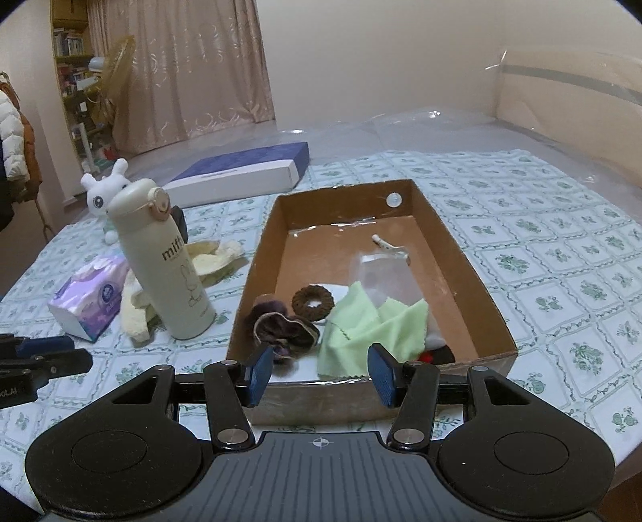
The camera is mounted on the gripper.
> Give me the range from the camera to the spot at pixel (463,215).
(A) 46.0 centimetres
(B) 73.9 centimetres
(A)
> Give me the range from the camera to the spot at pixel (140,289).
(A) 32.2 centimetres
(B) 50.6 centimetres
(A)
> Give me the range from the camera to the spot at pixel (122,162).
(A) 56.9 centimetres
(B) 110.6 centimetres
(A)
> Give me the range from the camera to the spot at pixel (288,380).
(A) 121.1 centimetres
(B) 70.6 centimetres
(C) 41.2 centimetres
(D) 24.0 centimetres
(D)
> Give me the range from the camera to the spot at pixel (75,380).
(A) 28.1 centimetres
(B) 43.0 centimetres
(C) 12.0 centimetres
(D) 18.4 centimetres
(A)
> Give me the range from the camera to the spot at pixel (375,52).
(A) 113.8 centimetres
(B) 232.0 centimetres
(A)
